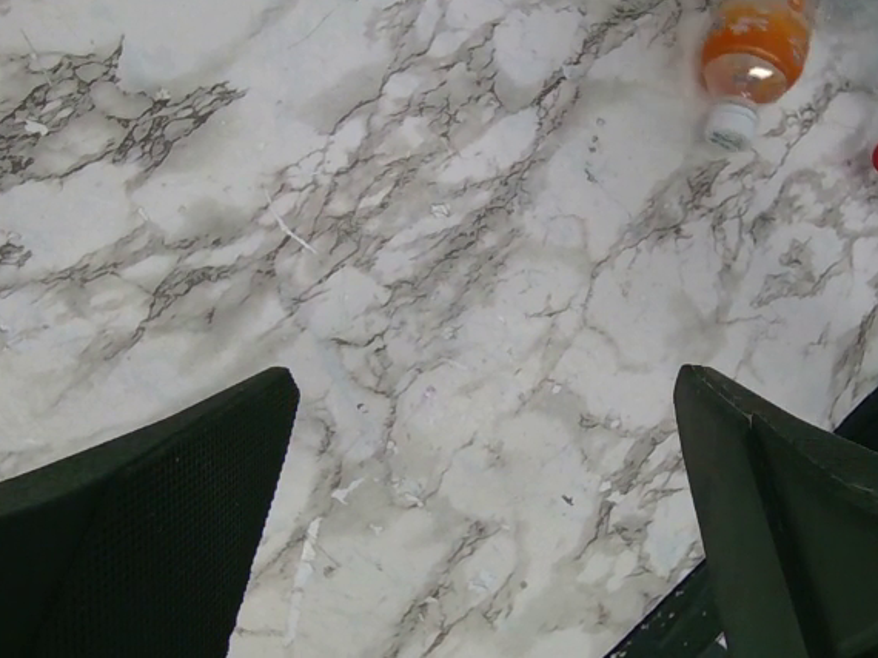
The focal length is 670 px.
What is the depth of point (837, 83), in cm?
50.4
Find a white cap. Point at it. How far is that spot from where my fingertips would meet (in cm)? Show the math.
Where the fingertips would meet: pixel (483, 380), depth ≈ 14.9 cm
White cap: pixel (733, 119), depth ≈ 43.2 cm
Forward = object depth − fingertip depth = 43.2 − 14.9 = 28.3 cm
Right of the fingertips ≈ 14.9 cm
Down from the fingertips ≈ -13.3 cm
Straight-line distance = √(forward² + right² + down²) = √(28.3² + 14.9² + (-13.3)²) = 34.6 cm
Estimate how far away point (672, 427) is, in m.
0.425
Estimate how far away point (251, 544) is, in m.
0.126
